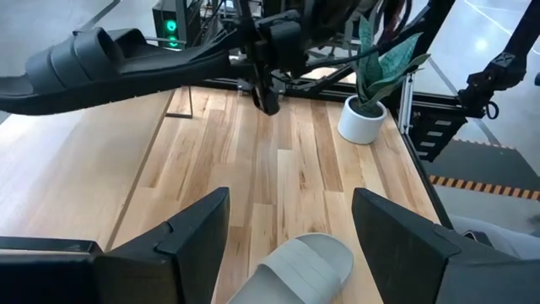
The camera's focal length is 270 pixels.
Along the tool's pointing axis, how far past the tip is the wide strap at [300, 268] (millimetres)? No need to be exact. Tell me briefly. Answer: 194 mm more.
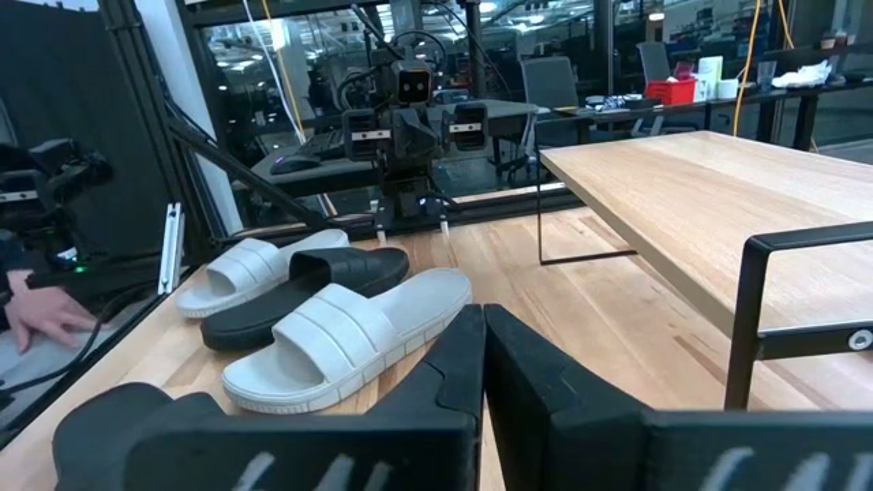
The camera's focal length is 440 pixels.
Along the tool's pointing axis, how far past the tip is the wide strap at [337, 328] (millimetres)? No need to be exact. Tell me briefly. Answer: 232 mm more.
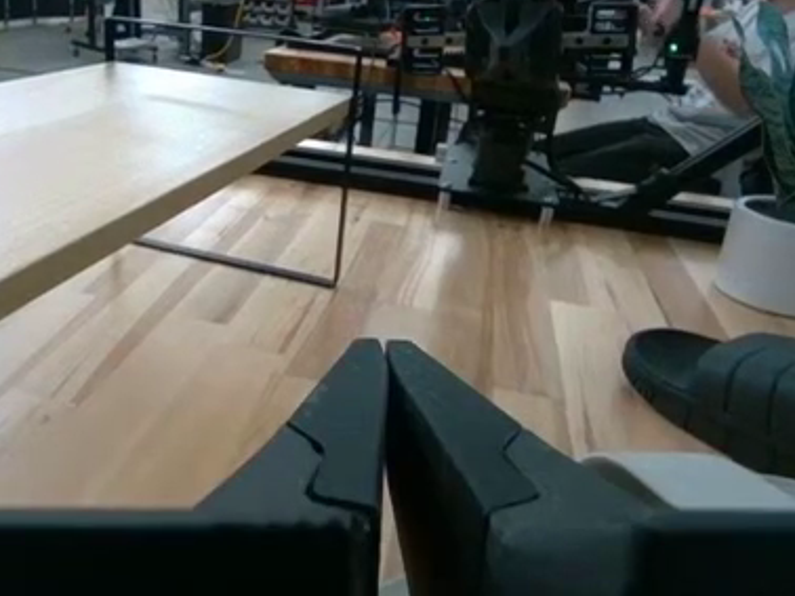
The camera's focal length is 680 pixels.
Along the tool's pointing axis, how far past the tip is the wide strap at [787, 386] (millimetres)? No need to be exact. Tell me briefly. Answer: 219 mm more.
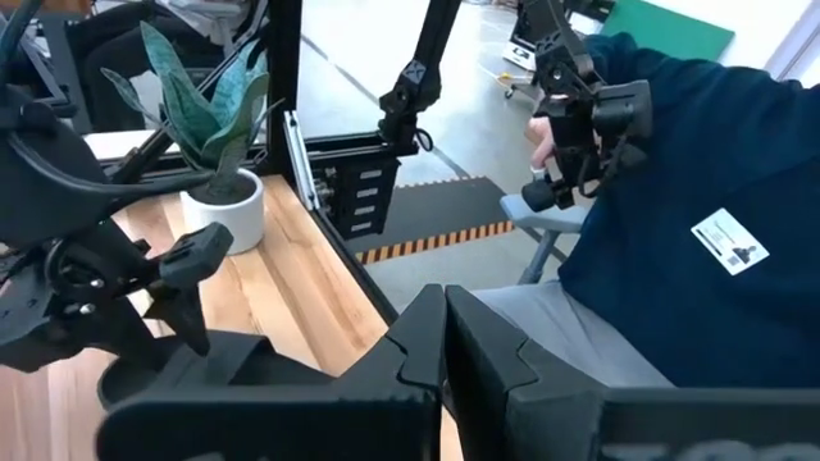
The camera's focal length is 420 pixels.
Along the tool's pointing axis, how far past the tip is the plant pot at [240, 217] (millimetres)? No need to be exact. Tell me briefly. Answer: 380 mm more.
